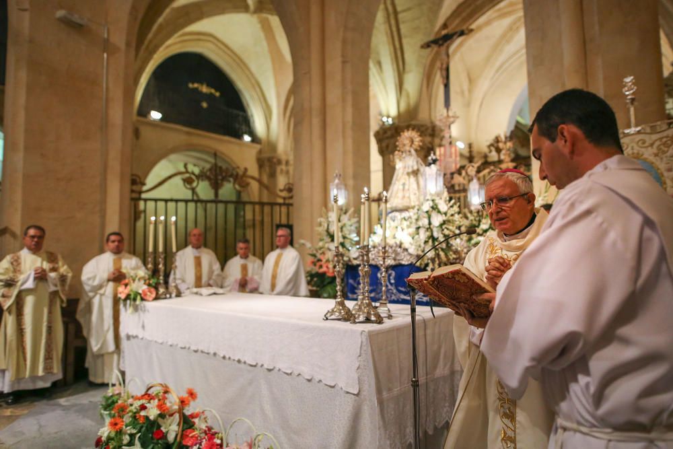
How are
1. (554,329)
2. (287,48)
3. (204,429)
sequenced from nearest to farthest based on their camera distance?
(554,329), (204,429), (287,48)

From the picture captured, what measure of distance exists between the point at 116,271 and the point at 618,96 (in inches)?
258

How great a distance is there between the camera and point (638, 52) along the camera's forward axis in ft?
16.4

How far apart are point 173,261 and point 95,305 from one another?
1395mm

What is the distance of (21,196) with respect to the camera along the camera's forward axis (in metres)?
5.79

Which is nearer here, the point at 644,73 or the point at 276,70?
the point at 644,73

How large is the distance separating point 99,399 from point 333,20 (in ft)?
23.5

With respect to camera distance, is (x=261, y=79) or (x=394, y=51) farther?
(x=261, y=79)

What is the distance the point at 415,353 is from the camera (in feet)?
7.13

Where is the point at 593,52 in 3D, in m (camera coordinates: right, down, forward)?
(3.11, -2.08, 5.18)

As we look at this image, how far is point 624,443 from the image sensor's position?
3.71 ft

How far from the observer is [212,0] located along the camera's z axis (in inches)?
515

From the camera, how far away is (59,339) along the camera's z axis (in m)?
5.38

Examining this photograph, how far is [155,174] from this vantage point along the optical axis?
660 inches

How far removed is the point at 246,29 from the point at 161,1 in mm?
5557

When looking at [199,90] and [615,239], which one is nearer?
[615,239]

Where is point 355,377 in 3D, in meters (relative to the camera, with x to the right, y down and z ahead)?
(0.11, 0.86, 2.39)

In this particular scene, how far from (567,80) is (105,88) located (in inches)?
260

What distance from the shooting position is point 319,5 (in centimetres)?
816

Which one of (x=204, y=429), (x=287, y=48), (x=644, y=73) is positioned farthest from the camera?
(x=287, y=48)

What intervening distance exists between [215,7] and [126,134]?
7.87 meters

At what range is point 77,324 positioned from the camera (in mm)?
6016

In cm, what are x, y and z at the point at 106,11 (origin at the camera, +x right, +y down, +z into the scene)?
(-362, -336, 674)
